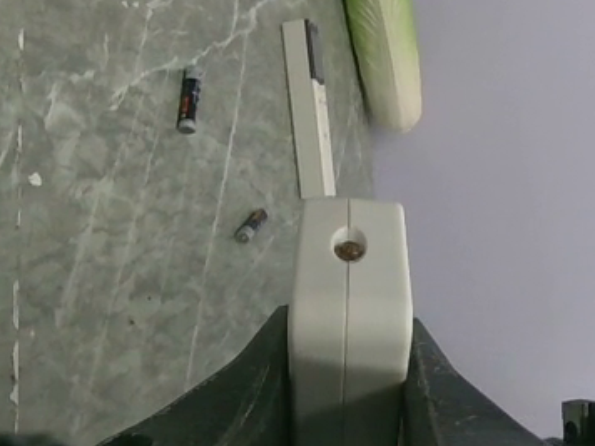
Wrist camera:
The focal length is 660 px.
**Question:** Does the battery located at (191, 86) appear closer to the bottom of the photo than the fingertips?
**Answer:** no

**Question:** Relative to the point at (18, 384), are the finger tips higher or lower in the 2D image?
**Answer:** higher

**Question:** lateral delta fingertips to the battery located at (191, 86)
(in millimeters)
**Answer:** left by 110 millimeters

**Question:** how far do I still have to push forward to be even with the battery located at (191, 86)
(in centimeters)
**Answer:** 23 centimeters

